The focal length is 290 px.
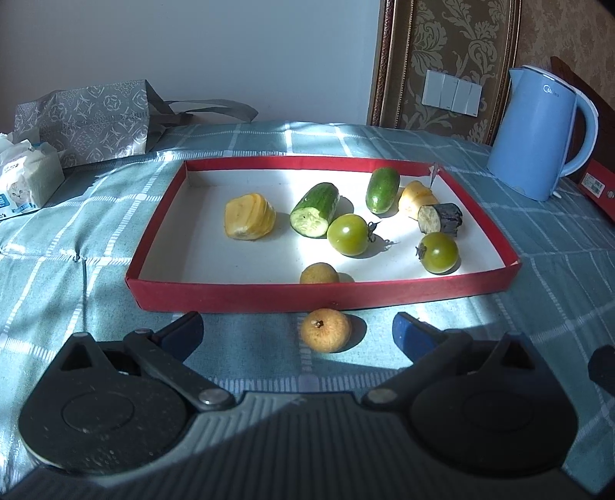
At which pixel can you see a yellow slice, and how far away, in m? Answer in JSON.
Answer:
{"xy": [249, 217], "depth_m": 0.232}

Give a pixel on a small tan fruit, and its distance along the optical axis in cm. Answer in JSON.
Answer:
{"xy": [318, 274], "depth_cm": 18.8}

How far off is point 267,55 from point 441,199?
50.3 centimetres

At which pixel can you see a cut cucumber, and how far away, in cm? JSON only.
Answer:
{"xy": [315, 210], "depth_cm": 23.1}

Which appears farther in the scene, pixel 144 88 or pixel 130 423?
pixel 144 88

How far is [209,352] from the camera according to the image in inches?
6.58

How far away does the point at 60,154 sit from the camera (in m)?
0.314

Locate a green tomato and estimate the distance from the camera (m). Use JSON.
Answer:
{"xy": [348, 235], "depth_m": 0.221}

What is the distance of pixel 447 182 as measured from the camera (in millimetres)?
311

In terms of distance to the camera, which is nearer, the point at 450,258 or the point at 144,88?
the point at 450,258

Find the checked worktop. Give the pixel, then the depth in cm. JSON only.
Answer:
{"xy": [115, 230], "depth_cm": 24.7}

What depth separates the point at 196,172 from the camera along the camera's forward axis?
0.306 metres

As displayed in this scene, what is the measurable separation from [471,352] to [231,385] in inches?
5.15

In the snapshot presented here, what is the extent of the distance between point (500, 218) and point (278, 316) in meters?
0.320

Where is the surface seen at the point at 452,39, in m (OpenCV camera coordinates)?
(0.358, -0.475, 0.465)

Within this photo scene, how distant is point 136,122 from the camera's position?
0.356m

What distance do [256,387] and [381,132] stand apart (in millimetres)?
516

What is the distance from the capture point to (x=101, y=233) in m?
0.242

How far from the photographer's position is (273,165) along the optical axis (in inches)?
12.46

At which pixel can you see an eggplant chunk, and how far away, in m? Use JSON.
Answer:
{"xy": [440, 219], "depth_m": 0.242}

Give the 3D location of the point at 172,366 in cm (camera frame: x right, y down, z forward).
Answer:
(-3.7, 3.6, 7.2)

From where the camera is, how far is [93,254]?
22.3 centimetres

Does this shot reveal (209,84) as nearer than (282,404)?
No
